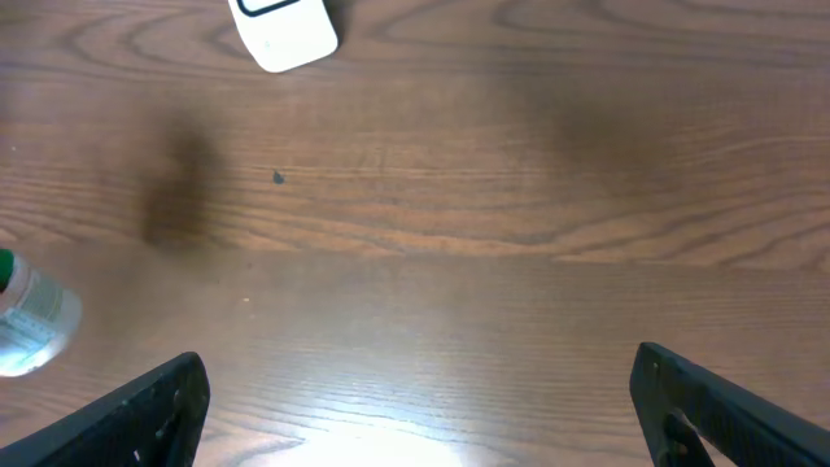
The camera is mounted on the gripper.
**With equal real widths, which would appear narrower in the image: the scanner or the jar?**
The scanner.

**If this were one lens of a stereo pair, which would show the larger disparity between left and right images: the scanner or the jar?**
The jar.

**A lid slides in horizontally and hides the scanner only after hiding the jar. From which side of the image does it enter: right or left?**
Left.

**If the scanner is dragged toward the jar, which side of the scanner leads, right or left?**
Left.

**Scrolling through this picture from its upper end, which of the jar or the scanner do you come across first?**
The scanner.

